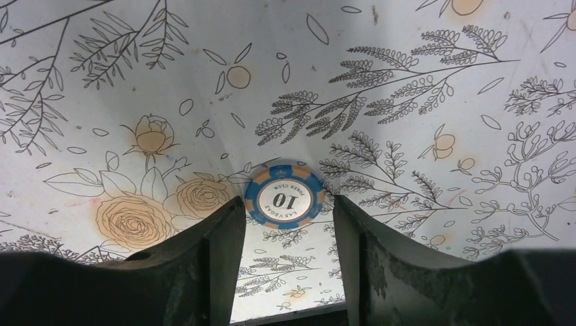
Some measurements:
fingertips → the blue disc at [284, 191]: 0.8 centimeters
